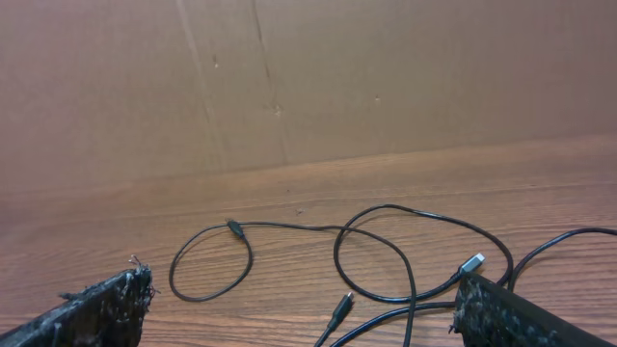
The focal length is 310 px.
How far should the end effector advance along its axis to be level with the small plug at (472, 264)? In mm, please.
171 millimetres.

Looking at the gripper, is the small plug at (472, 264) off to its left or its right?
Right.

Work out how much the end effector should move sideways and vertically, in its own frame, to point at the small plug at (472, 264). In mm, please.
164 millimetres right, 139 millimetres down.

